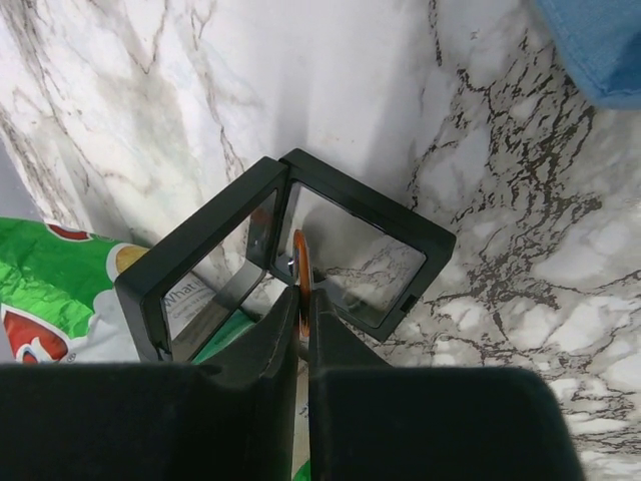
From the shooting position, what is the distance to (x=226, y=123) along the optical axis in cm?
15.7

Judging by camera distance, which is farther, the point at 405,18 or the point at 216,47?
the point at 216,47

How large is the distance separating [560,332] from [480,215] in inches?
2.18

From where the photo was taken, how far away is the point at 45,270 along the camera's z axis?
0.708 feet

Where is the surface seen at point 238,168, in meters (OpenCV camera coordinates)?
(-0.037, -0.033, 0.171)

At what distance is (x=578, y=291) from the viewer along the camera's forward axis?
126 mm

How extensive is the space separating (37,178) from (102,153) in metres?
0.111

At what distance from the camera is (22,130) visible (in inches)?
9.87

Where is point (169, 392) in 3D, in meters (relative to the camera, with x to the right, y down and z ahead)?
(-0.015, 0.014, 0.038)

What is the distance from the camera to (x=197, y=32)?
0.137m

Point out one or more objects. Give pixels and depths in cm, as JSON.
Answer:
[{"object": "brooch", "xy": [299, 259], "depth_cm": 15.8}, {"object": "open black display case", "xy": [431, 241], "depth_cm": 13.5}]

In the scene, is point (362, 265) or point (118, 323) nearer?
point (362, 265)

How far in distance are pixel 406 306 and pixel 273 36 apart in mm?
114

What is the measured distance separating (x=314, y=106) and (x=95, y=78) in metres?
0.118

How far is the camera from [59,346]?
0.218 meters

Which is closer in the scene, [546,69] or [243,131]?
[546,69]

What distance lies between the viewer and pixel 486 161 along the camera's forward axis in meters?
0.115

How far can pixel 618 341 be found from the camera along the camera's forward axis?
131 mm
